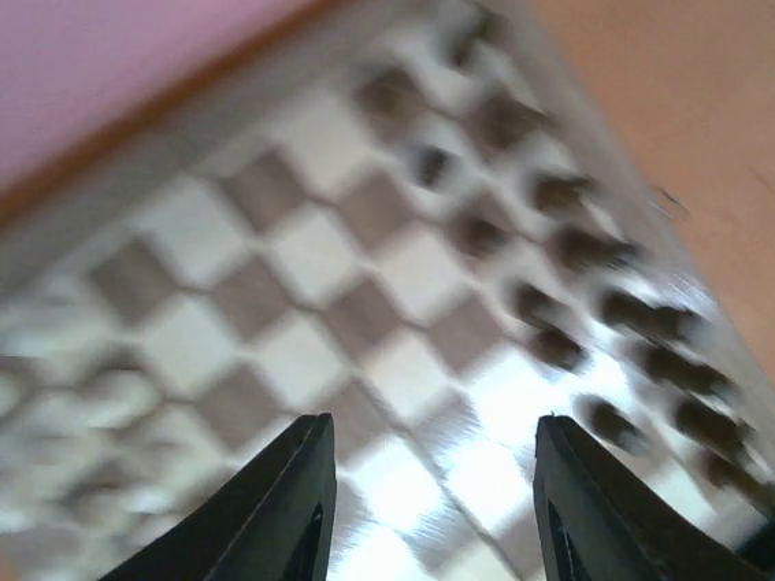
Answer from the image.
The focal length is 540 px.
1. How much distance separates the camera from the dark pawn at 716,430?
209mm.
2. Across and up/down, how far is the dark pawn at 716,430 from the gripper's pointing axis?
Right 111mm, down 80mm.
